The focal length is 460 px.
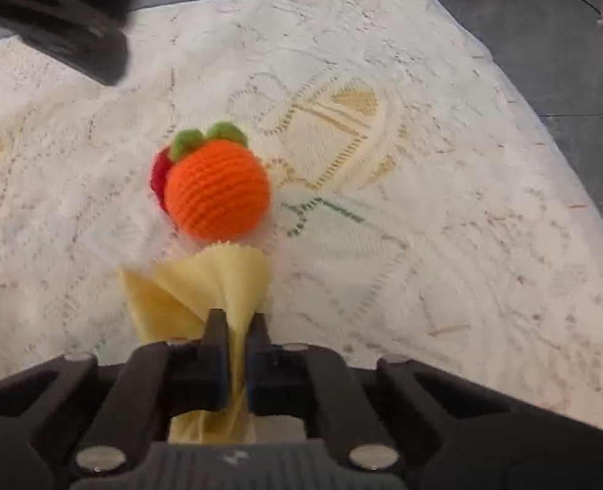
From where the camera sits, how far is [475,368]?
0.522 ft

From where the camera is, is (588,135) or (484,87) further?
(588,135)

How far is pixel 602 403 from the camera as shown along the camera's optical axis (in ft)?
0.461

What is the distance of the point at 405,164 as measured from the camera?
8.62 inches

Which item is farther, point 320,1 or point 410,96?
point 320,1

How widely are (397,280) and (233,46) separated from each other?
0.615ft

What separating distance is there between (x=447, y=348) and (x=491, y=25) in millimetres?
1244

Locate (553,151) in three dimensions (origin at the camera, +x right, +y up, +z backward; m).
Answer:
(0.143, 0.049, -0.231)

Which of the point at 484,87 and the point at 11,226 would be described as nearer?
the point at 11,226

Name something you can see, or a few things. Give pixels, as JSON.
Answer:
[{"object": "pale yellow cloth", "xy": [212, 292]}]

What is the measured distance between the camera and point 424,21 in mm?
306

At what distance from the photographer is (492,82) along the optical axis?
0.263 m

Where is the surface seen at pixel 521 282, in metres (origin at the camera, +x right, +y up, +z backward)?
(0.092, -0.016, -0.179)

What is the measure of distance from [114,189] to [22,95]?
0.399ft

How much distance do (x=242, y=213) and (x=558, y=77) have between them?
1122mm

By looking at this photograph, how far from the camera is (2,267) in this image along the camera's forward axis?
17.9 cm

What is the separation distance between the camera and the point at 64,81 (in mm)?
255

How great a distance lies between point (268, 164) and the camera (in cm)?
21.6
